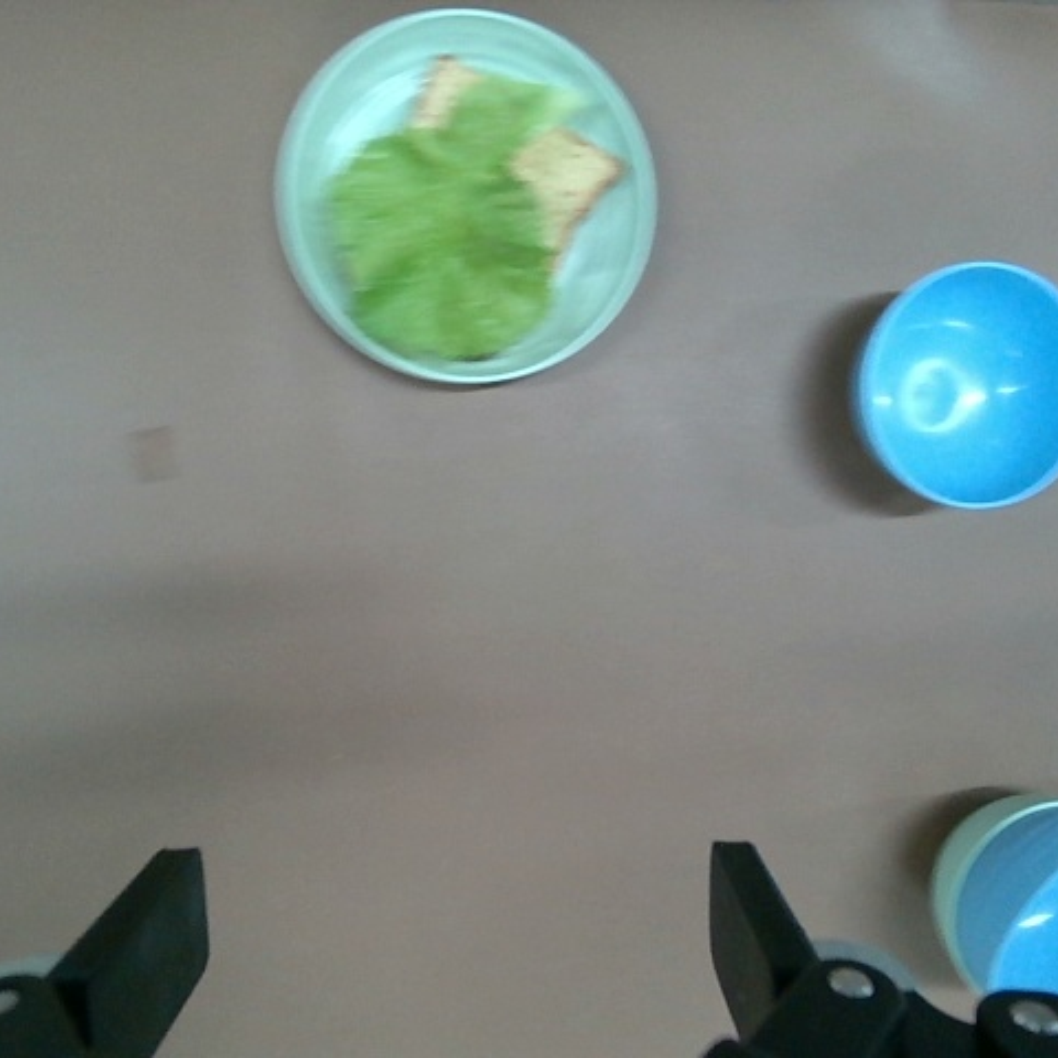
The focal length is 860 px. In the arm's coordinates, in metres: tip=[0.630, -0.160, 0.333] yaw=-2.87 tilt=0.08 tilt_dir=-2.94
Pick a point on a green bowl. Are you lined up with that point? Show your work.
Green bowl: at (360, 98)
Spot straight below the gripper: (450, 592)
Gap right in the image ≈ -0.043 m
Gap up in the image ≈ 0.271 m
Image right, in the arm's axes = (cos(yaw), sin(yaw)) = (cos(-2.87), sin(-2.87)) = (-0.963, -0.268)
Image up, in the arm's axes = (-sin(yaw), cos(yaw)) = (0.268, -0.963)
Move = gap right × image right + gap up × image up = -0.043 × (-0.963, -0.268) + 0.271 × (0.268, -0.963) = (0.114, -0.249) m
Target = tip + move = (0.630, -0.160) + (0.114, -0.249) = (0.744, -0.409) m
Distance to move = √(0.114² + (-0.249)²) = 0.274 m
Lined up (within 0.02 m)? 0.274 ≥ 0.02, so no
